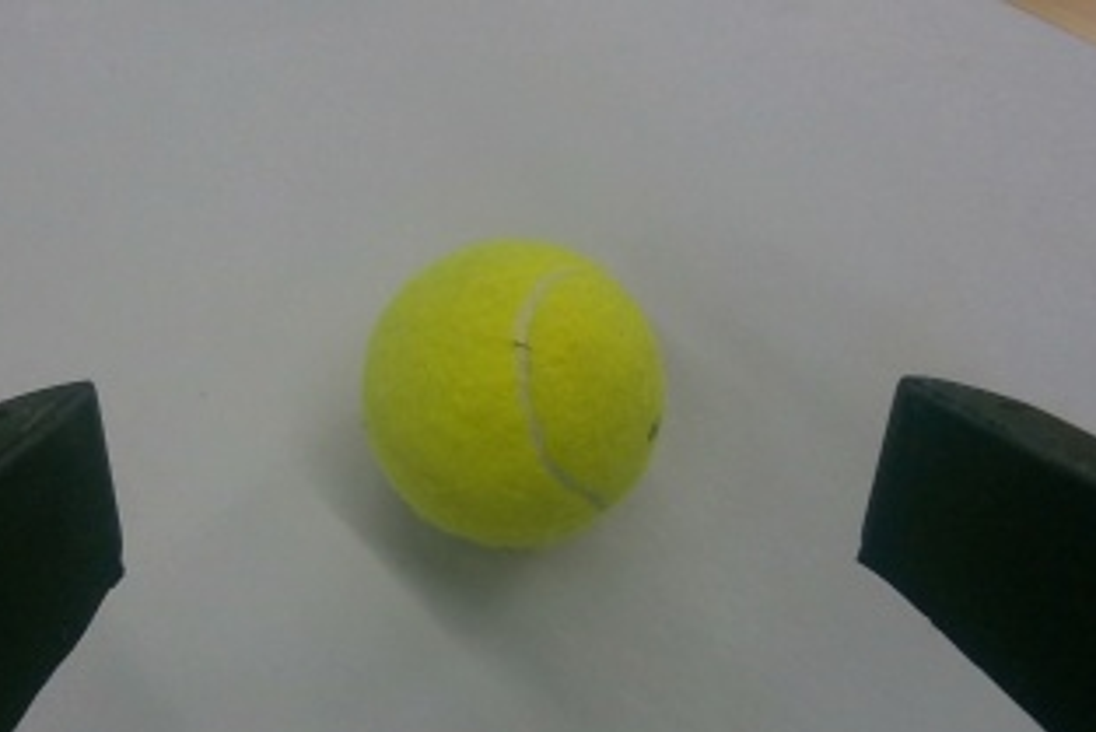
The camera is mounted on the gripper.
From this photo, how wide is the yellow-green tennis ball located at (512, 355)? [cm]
6.0 centimetres

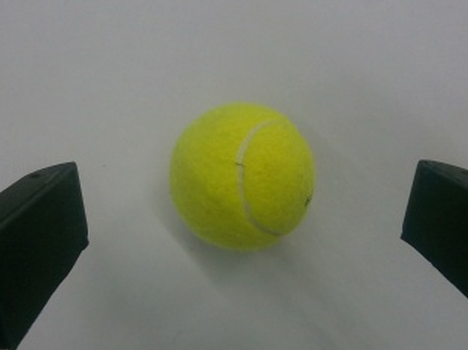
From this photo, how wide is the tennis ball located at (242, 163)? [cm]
6.0 centimetres

